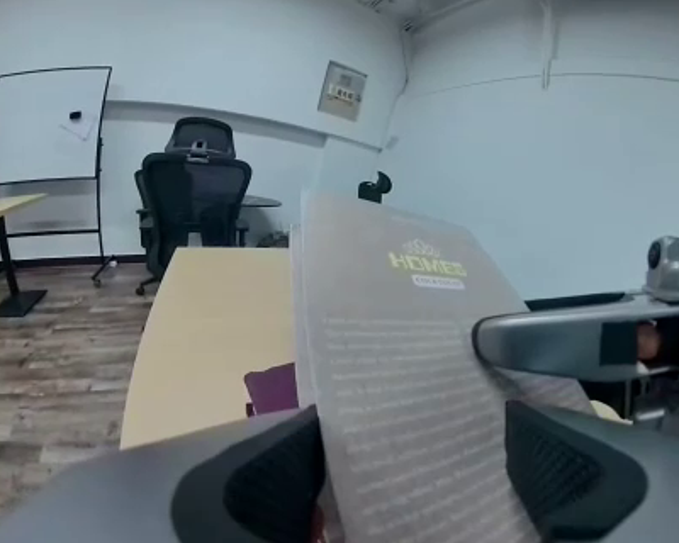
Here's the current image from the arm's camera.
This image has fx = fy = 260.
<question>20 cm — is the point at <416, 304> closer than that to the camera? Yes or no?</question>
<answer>Yes</answer>
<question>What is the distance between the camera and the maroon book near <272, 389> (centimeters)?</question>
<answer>23.0 cm</answer>
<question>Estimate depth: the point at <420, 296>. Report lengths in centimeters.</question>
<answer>11.7 cm</answer>
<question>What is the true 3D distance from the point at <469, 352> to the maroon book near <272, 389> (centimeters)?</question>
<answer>19.1 cm</answer>
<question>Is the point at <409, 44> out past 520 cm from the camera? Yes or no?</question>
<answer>No</answer>
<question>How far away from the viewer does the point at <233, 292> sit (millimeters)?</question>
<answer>503 mm</answer>
